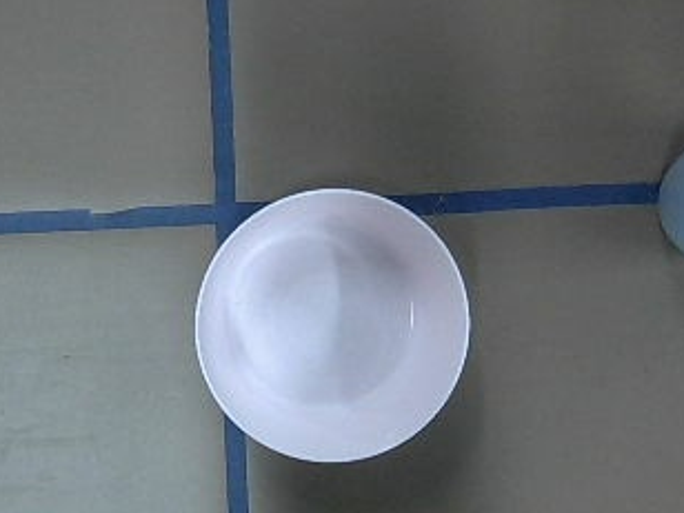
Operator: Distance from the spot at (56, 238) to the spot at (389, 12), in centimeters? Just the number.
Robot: 18.7
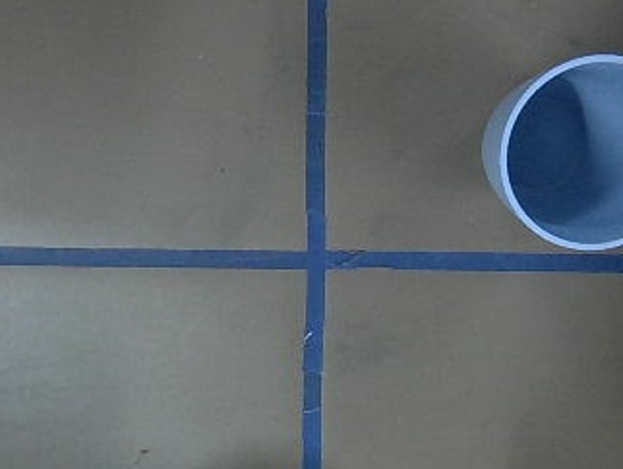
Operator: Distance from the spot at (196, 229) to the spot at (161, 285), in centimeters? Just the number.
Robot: 3.6
